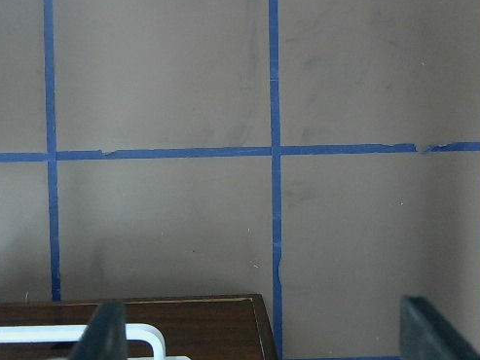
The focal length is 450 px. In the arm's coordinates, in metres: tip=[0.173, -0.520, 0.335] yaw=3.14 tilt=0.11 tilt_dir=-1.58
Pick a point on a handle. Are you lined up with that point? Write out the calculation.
Handle: pixel (138, 332)
Spot straight below the gripper: (238, 200)
Error right in the picture ≈ -0.079 m
Error up in the picture ≈ -0.077 m
Picture right, in the arm's axes = (cos(yaw), sin(yaw)) = (cos(3.14), sin(3.14)) = (-1.000, 0.002)
Picture up, in the arm's axes = (-sin(yaw), cos(yaw)) = (-0.002, -1.000)
Move = error right · picture right + error up · picture up = -0.079 · (-1.000, 0.002) + (-0.077) · (-0.002, -1.000) = (0.079, 0.077) m
Goal = tip + move = (0.173, -0.520) + (0.079, 0.077) = (0.252, -0.443) m
Length of the move = √(0.079² + 0.077²) = 0.110 m
Lined up (within 0.02 m)? 0.110 ≥ 0.02, so no
